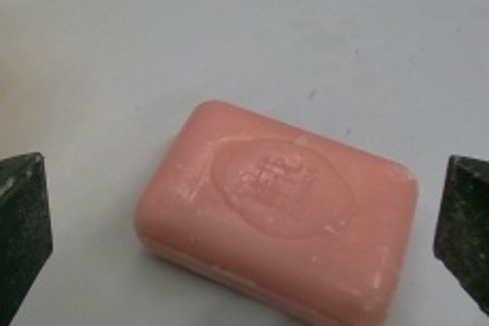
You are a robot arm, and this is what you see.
[request] I'm curious how long the pink soap bar @ column 276, row 208 is. (Unit: inches)
[reply] about 3 inches
[request] Is the pink soap bar @ column 276, row 208's width under 0.9 inches?
[reply] no
[request] How far is the pink soap bar @ column 276, row 208 from where the picture was taken? (Unit: inches)
[reply] about 5 inches
